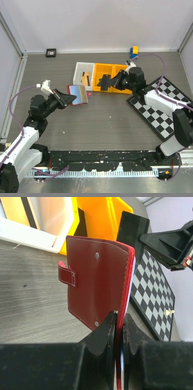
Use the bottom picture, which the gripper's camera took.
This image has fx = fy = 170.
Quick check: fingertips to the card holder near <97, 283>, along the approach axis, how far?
2.5 centimeters

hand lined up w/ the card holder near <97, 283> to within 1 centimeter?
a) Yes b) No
b

